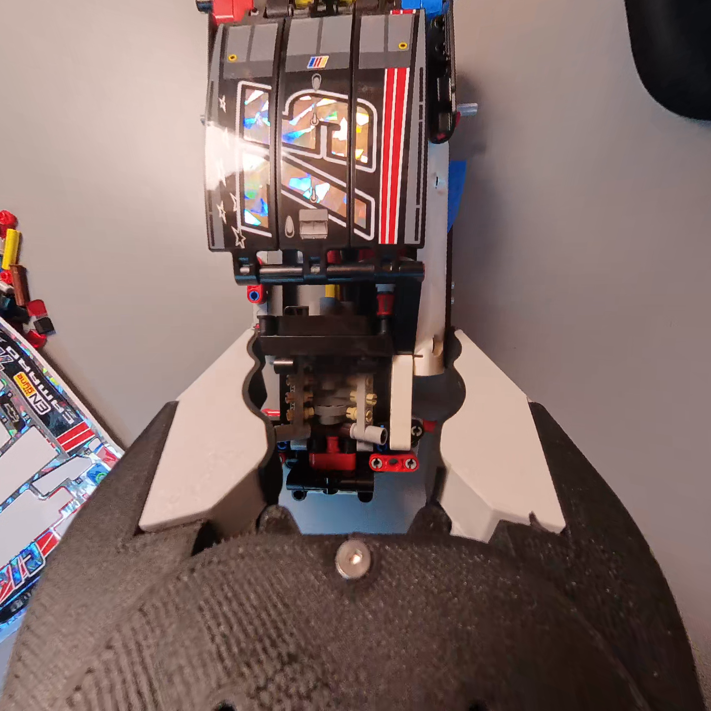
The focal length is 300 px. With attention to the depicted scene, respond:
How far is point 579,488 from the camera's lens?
2.59 inches

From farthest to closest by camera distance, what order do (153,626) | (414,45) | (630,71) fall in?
(630,71) → (414,45) → (153,626)

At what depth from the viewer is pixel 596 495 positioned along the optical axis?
0.211 feet

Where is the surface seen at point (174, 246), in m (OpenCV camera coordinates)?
(-0.103, -0.062, 0.170)

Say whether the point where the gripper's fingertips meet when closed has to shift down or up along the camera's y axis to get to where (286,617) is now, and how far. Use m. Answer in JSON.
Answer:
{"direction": "down", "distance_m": 0.053}

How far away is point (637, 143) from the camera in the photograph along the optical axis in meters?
0.154

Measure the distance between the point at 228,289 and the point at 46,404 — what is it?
0.412ft

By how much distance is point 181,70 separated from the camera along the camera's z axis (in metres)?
0.165

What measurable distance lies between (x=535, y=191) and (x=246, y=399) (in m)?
0.176

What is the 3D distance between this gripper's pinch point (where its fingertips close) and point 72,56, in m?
0.222

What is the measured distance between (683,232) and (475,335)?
0.383ft

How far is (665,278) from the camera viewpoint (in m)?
0.156

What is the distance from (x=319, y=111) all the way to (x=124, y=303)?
15.4 cm

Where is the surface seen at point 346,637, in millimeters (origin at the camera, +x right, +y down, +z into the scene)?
(-1, 40, 42)

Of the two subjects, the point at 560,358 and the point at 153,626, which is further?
the point at 560,358

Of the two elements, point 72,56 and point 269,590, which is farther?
point 72,56

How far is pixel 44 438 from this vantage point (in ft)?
0.574

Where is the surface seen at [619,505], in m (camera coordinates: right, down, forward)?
(0.055, 0.031, 0.062)

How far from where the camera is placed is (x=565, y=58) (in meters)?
0.154

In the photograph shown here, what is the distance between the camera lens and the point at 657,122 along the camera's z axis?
0.500 feet

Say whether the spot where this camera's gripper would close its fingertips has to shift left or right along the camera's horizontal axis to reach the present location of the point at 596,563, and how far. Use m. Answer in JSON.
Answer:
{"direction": "right", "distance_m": 0.043}

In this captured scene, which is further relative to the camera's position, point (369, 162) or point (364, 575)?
point (369, 162)

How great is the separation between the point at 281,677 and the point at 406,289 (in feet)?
0.325

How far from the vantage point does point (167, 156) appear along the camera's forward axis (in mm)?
168

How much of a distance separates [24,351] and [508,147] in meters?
0.291

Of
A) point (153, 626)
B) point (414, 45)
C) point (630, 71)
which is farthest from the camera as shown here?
point (630, 71)

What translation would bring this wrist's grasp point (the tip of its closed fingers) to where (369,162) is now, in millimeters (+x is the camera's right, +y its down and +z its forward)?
(4, -46, -59)
